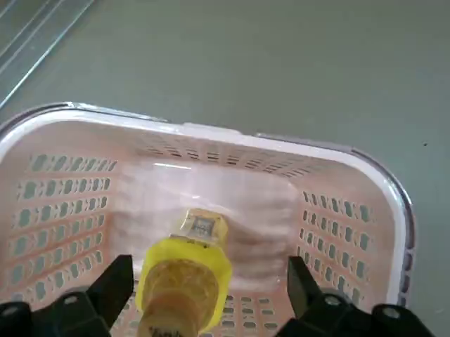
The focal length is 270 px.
whats the distance gripper tips -> the yellow drink at (184, 281)
Measure in cm. Round it. Digits only. 2
